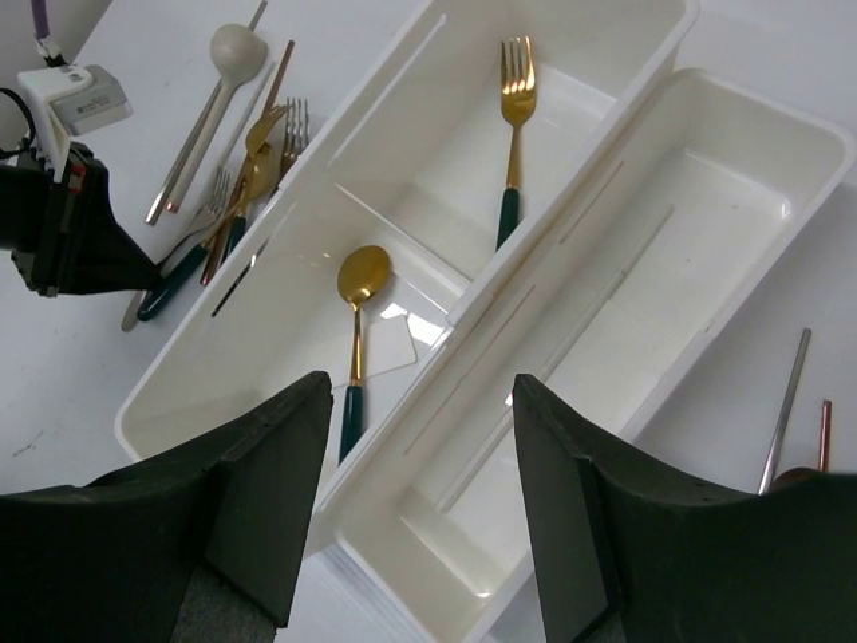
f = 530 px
Imagine someone sliding the thin copper stick at 825,405 over to the gold spoon at 364,273. Right or left, in the image?
1. left
2. right
1
Does a forward translation of 0.088 metres carry the gripper's fingertips past the point level with the thin copper stick at 825,405?
1. Yes
2. No
1
